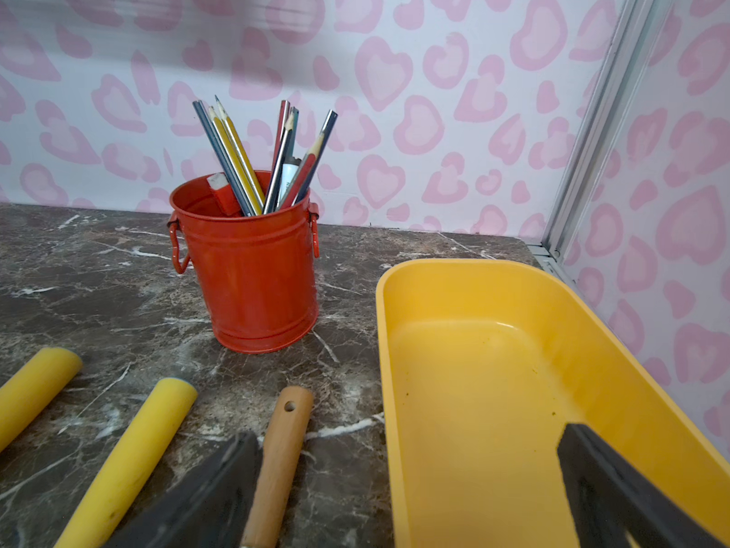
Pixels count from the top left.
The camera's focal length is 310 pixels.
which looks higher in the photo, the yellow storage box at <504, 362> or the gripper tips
The yellow storage box at <504, 362>.
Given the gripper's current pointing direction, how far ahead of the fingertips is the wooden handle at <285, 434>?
6.0 centimetres.
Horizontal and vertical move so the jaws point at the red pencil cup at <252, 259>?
Left: 11.1 centimetres, then up: 0.1 centimetres.
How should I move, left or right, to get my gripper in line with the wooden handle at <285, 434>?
Left.
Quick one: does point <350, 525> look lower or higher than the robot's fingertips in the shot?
Lower.
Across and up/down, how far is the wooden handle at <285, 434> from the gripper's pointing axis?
Left: 7.4 centimetres, then down: 7.1 centimetres.
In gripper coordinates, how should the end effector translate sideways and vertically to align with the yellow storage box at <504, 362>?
Right: 8.5 centimetres, then down: 10.0 centimetres.
